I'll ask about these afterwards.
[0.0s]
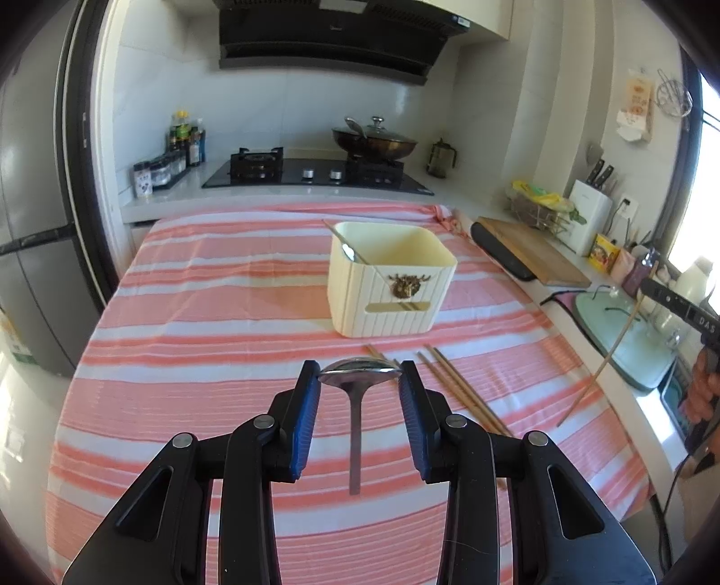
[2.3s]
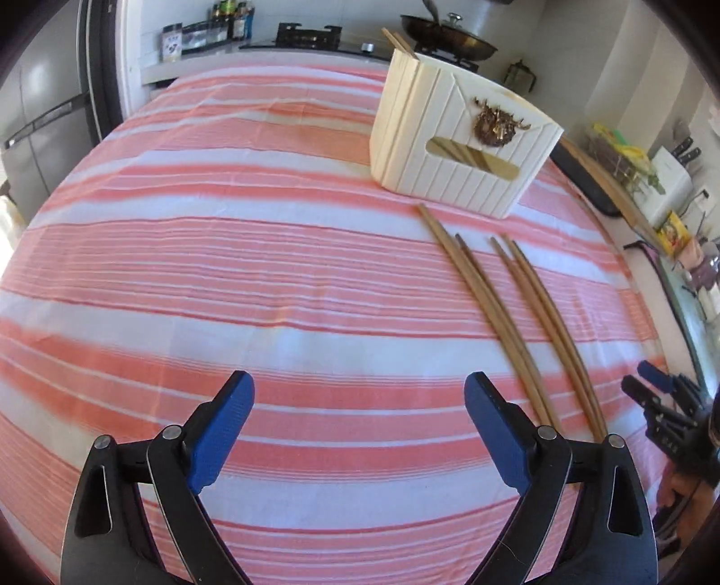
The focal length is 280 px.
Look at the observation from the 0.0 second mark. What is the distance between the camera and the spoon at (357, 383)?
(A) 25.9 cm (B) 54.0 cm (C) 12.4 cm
(C)
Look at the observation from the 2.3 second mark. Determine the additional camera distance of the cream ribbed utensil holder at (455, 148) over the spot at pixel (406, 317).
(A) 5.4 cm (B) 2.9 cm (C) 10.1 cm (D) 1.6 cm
(B)
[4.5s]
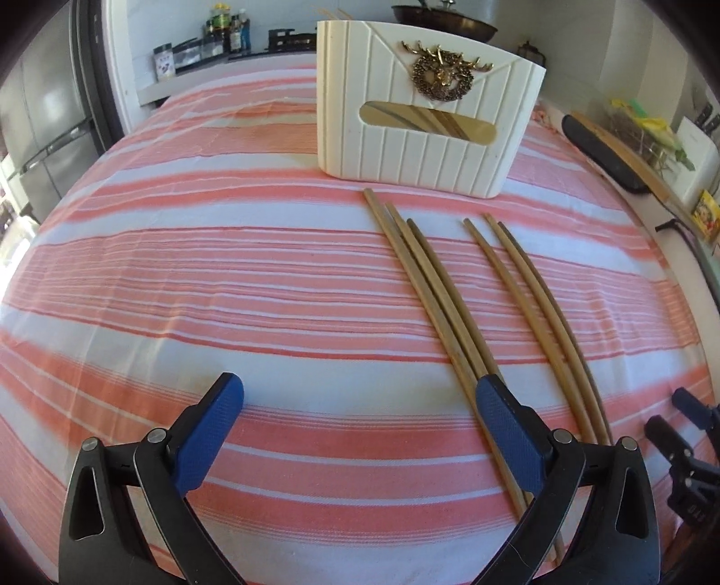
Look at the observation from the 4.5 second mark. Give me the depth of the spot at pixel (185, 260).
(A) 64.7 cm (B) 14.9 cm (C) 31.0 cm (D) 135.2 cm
(B)
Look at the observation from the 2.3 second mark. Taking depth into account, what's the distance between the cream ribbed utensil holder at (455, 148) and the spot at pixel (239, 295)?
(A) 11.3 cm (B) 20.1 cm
(B)
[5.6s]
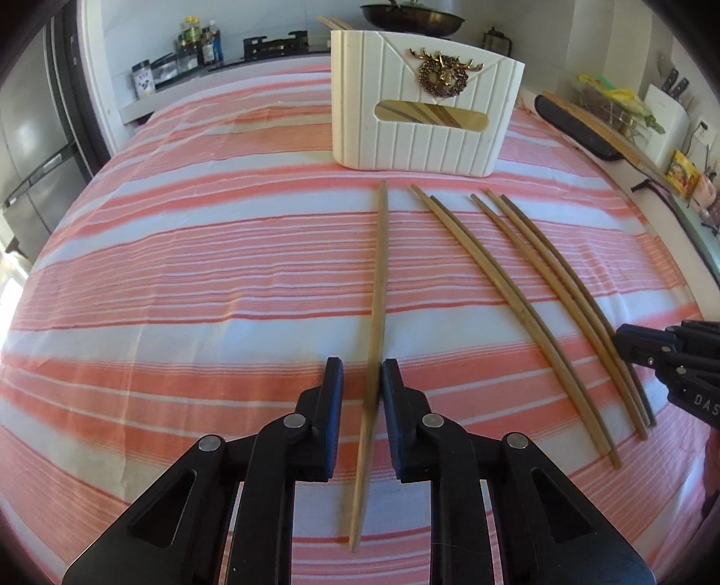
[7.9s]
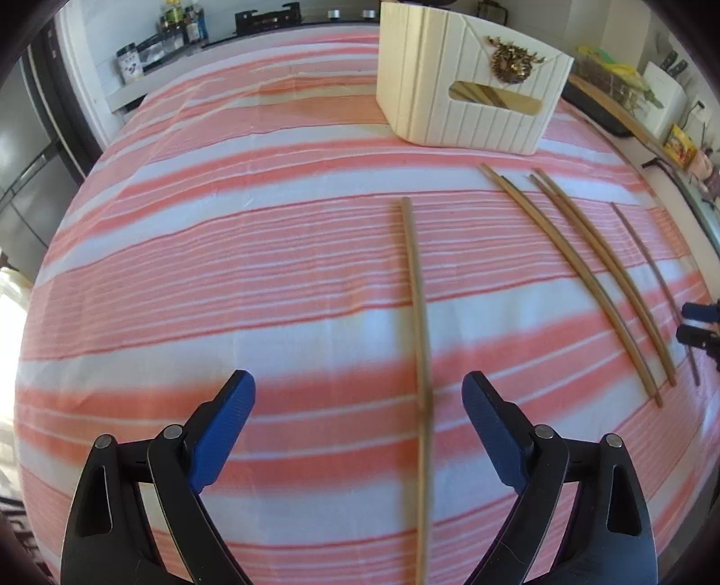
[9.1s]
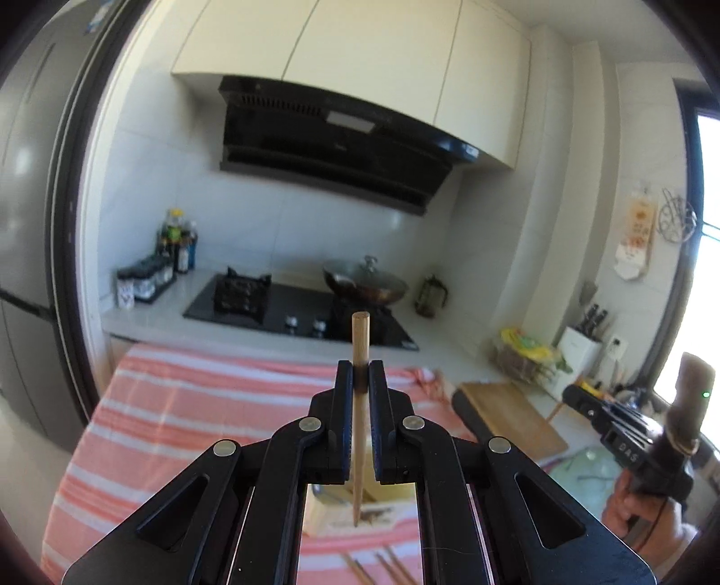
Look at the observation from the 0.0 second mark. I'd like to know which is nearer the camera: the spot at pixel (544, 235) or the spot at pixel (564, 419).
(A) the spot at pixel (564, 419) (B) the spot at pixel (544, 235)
(A)
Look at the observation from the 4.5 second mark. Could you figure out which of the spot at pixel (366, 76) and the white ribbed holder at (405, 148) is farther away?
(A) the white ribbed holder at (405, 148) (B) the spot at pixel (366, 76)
(A)
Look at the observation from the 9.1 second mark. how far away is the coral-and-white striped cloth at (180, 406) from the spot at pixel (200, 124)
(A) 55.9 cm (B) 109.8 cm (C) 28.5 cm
(B)
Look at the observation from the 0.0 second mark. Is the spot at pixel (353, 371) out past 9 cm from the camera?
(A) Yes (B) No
(A)
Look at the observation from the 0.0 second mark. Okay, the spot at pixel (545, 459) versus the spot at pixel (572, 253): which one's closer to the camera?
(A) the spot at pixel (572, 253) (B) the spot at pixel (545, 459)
(B)
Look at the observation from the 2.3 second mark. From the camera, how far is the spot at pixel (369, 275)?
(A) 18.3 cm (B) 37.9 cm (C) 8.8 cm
(A)
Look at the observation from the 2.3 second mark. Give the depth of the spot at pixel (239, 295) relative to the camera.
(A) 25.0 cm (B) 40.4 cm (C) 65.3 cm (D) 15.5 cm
(D)
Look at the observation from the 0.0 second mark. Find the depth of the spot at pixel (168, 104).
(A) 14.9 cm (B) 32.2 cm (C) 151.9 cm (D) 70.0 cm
(D)
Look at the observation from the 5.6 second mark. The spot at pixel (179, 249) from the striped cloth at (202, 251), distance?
2.3 cm
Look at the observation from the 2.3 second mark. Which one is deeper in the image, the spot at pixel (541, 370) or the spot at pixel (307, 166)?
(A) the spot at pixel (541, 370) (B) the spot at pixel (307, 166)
(B)
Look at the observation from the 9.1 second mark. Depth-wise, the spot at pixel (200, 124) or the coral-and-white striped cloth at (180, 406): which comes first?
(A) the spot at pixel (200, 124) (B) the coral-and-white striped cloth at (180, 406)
(B)
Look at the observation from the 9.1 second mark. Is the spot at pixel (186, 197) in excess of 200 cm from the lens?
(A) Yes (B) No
(B)
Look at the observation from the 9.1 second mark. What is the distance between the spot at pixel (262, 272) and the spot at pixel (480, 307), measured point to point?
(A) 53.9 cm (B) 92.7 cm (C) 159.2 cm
(B)
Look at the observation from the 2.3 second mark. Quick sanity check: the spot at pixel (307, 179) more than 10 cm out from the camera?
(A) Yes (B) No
(A)
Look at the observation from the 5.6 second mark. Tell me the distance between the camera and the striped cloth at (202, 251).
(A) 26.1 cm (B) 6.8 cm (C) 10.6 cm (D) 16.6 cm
(D)
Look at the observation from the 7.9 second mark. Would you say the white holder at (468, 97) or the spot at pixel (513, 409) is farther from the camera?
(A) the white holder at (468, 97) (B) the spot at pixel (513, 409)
(A)
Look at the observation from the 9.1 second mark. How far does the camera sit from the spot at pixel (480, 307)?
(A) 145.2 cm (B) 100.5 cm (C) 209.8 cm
(B)
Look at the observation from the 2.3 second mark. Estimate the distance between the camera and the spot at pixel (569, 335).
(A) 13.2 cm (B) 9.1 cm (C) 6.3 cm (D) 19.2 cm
(D)
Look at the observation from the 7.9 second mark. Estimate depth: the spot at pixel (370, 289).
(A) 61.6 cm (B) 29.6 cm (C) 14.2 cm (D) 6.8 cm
(C)
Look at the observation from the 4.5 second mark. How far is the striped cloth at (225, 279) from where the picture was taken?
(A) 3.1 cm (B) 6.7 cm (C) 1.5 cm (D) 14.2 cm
(D)
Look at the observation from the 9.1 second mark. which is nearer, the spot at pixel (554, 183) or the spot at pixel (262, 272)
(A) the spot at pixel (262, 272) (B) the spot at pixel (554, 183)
(B)
